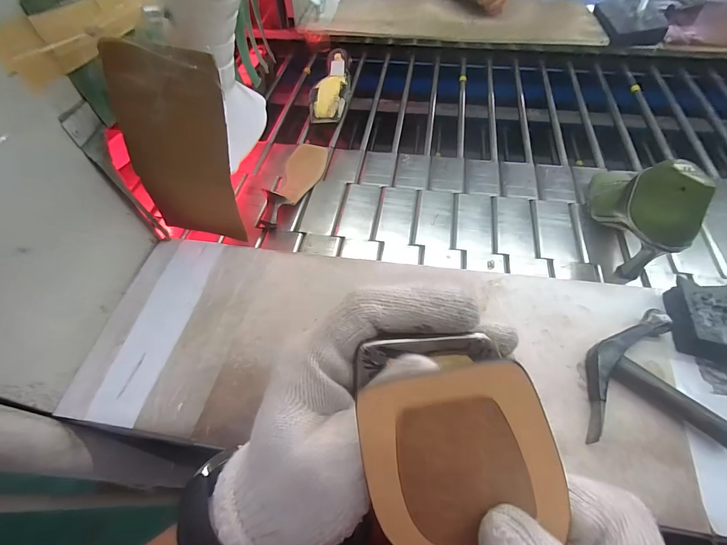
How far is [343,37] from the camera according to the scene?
896mm

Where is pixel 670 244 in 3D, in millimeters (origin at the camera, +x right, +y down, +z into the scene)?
(379, -34, 429)

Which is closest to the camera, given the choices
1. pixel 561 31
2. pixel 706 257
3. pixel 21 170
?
pixel 21 170

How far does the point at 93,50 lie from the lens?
0.36 metres

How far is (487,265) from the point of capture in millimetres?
526

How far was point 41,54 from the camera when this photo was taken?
31.6 centimetres

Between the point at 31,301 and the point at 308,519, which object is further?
the point at 31,301

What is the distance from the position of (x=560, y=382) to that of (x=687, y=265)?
32.9 centimetres

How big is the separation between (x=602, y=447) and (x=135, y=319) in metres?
0.53

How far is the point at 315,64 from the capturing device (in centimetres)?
89.0

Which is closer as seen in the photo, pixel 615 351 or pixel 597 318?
pixel 615 351

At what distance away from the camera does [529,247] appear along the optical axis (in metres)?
0.54

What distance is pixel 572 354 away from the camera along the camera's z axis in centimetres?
38.9

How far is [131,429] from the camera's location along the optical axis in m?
0.36

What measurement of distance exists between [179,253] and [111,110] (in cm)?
18.1

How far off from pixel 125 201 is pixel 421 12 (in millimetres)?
881

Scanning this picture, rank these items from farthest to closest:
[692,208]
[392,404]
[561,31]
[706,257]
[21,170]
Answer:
[561,31]
[706,257]
[692,208]
[21,170]
[392,404]

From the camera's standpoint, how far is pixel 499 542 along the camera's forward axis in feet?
0.44

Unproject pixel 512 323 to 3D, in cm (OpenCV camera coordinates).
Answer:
(17.5, 5.9, 40.9)

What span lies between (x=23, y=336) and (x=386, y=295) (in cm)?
39.2

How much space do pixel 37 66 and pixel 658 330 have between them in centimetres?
67.0

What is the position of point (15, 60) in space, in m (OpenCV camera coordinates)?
(-0.295, -0.179, 0.295)

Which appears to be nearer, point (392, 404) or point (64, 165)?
point (392, 404)
